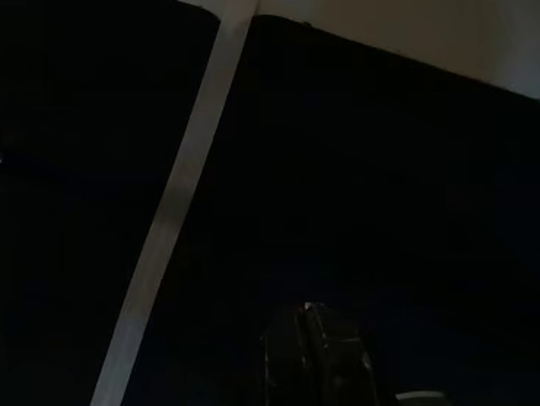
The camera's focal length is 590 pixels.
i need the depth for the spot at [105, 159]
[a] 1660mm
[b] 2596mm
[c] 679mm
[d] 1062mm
c

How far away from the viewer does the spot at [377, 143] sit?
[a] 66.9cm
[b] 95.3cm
a

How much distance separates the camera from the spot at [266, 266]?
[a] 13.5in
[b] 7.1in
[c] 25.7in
c

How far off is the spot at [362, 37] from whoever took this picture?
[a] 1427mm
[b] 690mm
b

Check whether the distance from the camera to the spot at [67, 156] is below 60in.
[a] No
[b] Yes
b

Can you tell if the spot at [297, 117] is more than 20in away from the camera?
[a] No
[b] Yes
b

